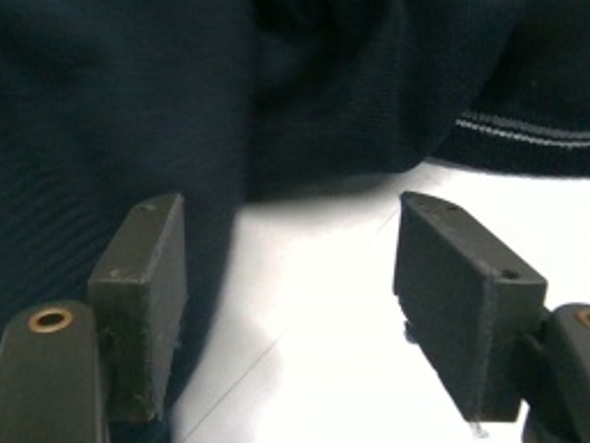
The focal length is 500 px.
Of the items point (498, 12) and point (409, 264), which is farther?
point (498, 12)

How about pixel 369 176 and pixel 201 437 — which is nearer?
pixel 201 437

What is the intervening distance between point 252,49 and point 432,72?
67 mm

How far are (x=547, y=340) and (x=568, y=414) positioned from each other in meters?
0.010

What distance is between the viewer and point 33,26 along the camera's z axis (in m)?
0.150

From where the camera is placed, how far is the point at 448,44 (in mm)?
185

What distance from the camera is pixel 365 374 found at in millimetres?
166

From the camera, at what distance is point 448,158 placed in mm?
209

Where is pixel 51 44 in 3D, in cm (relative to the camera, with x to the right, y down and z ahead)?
(-7.9, -5.7, 15.3)

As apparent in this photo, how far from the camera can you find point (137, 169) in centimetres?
15.3

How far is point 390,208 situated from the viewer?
0.198 m

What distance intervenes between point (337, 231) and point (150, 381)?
124mm

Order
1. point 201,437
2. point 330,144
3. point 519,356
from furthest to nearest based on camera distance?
1. point 330,144
2. point 201,437
3. point 519,356

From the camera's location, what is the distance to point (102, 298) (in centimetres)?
7.1

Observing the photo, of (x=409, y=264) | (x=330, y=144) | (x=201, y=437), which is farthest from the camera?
(x=330, y=144)

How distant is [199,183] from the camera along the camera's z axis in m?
0.161

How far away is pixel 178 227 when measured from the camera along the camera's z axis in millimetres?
101

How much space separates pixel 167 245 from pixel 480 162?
0.516 ft

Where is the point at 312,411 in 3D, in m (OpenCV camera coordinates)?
(0.005, 0.059, 0.160)

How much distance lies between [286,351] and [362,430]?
33 mm

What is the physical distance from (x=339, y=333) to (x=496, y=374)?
0.318 ft

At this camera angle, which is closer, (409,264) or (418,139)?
(409,264)

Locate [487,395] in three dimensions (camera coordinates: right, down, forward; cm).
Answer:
(2.9, 2.6, 7.9)
